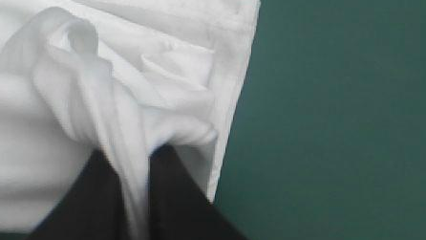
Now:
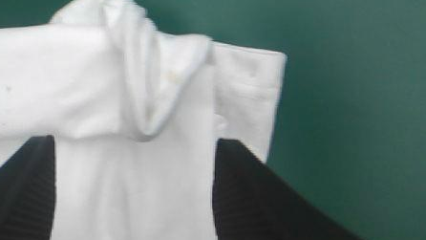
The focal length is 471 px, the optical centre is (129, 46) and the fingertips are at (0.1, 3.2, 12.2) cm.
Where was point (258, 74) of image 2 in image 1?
[240, 12]
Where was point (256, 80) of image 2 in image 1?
[238, 17]
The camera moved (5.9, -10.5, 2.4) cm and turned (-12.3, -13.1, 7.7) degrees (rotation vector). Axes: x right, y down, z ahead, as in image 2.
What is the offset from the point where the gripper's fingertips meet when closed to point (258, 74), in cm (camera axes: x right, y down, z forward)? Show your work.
Same point in image 1: (240, 12)
Lens distortion: small
Without the rotation = (240, 12) rotated by (12.3, 13.1, -7.7) degrees = (357, -126)
Parallax in y = -126 − 74 = -200 px
Pixels from centre = -126 − 46 = -172 px
Depth = (focal length × move down − pixels from centre × move ahead) / parallax = (471 × (-10.5) − (-172) × 2.4) / (-200) = (-4945.5 − (-412.8)) / (-200) = -4532.7 / (-200) = 22.7 cm
Right of the camera = (x − centre x) × depth / focal length = (258 − 129) × 22.7 / 471 = 6.2 cm
Down from the camera = (y − centre y) × depth / focal length = (74 − 46) × 22.7 / 471 = 1.3 cm
Offset = (right, down, depth) − fingertips = (6.2, 1.3, 22.7) − (0.1, 3.2, 12.2) = (6.1, -1.9, 10.5) cm
Is that point where the fingertips would close? no
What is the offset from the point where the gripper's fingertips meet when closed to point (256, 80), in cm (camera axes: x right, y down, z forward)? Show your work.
Same point in image 1: (238, 17)
Lens distortion: small
Without the rotation = (238, 17) rotated by (12.3, 13.1, -7.7) degrees = (355, -119)
Parallax in y = -119 − 80 = -199 px
Pixels from centre = -119 − 46 = -165 px
Depth = (focal length × move down − pixels from centre × move ahead) / parallax = (471 × (-10.5) − (-165) × 2.4) / (-199) = (-4945.5 − (-396)) / (-199) = -4549.5 / (-199) = 22.9 cm
Right of the camera = (x − centre x) × depth / focal length = (256 − 129) × 22.9 / 471 = 6.2 cm
Down from the camera = (y − centre y) × depth / focal length = (80 − 46) × 22.9 / 471 = 1.7 cm
Offset = (right, down, depth) − fingertips = (6.2, 1.7, 22.9) − (0.1, 3.2, 12.2) = (6.1, -1.5, 10.7) cm
Is that point where the fingertips would close? no
